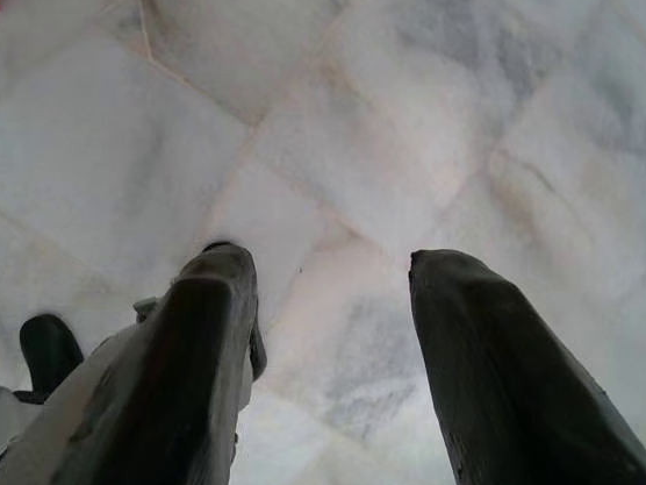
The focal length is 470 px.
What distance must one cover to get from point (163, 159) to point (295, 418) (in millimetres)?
412

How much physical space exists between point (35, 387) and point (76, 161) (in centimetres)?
31.7

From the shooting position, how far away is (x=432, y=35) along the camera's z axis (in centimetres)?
64.8

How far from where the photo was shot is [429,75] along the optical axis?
0.653 m

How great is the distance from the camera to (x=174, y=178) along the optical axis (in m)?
0.641

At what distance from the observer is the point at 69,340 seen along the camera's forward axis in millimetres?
652

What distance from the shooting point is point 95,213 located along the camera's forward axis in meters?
0.640

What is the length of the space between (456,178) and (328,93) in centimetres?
21.5

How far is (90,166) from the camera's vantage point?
0.634 metres

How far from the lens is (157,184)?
64.1cm

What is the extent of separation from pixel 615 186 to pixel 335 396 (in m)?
0.501

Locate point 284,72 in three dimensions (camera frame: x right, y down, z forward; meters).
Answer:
(-0.054, -0.233, 0.639)

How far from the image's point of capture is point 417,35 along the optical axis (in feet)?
2.121

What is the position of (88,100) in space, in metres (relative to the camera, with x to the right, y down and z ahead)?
(-0.321, -0.194, 0.627)

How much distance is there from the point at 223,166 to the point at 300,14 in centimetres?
23.3

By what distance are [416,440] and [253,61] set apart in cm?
58.6

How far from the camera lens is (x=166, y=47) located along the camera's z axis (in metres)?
0.627

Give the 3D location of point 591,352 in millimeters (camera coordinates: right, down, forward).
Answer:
(394, 162, 709)
